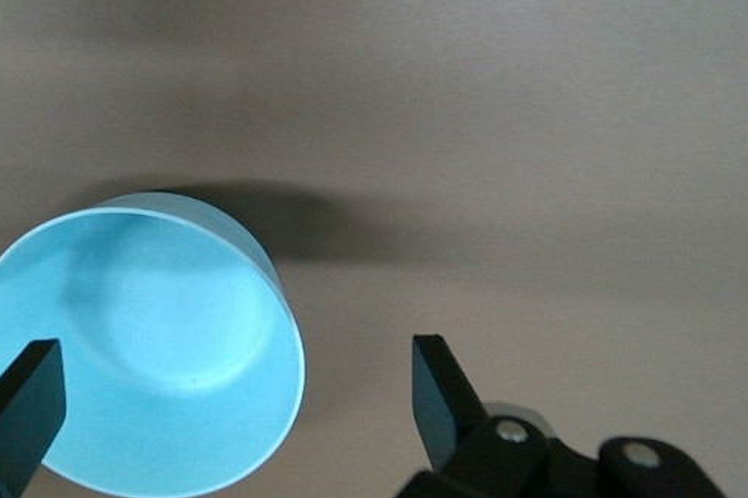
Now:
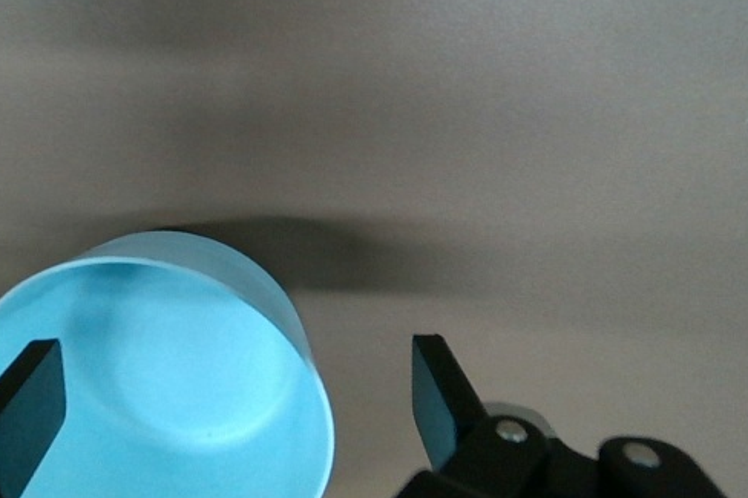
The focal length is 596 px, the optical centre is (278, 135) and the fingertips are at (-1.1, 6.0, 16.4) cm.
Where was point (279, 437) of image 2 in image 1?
[256, 381]
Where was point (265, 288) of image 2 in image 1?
[247, 240]
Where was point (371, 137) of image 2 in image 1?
[354, 119]
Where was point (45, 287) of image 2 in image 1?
[46, 240]
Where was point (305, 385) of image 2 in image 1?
[281, 332]
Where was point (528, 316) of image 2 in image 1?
[504, 282]
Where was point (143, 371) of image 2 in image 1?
[133, 322]
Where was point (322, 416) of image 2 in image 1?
[296, 359]
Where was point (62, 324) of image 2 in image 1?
[60, 277]
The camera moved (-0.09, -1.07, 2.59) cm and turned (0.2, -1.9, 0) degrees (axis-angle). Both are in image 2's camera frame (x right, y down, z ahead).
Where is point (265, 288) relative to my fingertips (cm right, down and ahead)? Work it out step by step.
Same point in image 1: (247, 240)
Lens distortion: small
Without the rotation = (247, 240) rotated by (-0.2, 1.9, 0) degrees = (267, 242)
Parallax in y = 242 - 288 = -46 px
Pixels from centre = 242 - 135 = 107 px
Depth = (focal length · move down - pixels from centre · move ahead) / parallax = (596 · (-1.07) - 107 · 2.59) / (-46) = (-637.72 - 277.13) / (-46) = -914.85 / (-46) = 19.9 cm
Right of the camera = (x - centre x) · depth / focal length = (265 - 278) · 19.9 / 596 = -0.4 cm
Down from the camera = (y - centre y) · depth / focal length = (288 - 135) · 19.9 / 596 = 5.1 cm
Offset = (right, down, depth) - fingertips = (-0.4, 5.1, 19.9) - (-1.1, 6.0, 16.4) = (0.7, -0.9, 3.5) cm
If I closed now, would that point be between the fingertips? no
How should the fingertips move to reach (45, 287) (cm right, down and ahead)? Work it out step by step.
Same point in image 1: (46, 240)
Lens distortion: small
Without the rotation = (46, 240) rotated by (-0.2, 1.9, 0) degrees = (68, 241)
Parallax in y = 241 - 287 = -46 px
Pixels from centre = 241 - 135 = 106 px
Depth = (focal length · move down - pixels from centre · move ahead) / parallax = (596 · (-1.07) - 106 · 2.59) / (-46) = (-637.72 - 274.54) / (-46) = -912.26 / (-46) = 19.8 cm
Right of the camera = (x - centre x) · depth / focal length = (45 - 278) · 19.8 / 596 = -7.7 cm
Down from the camera = (y - centre y) · depth / focal length = (287 - 135) · 19.8 / 596 = 5.0 cm
Offset = (right, down, depth) - fingertips = (-7.7, 5.0, 19.8) - (-1.1, 6.0, 16.4) = (-6.6, -1.0, 3.4) cm
If I closed now, would that point be between the fingertips? no
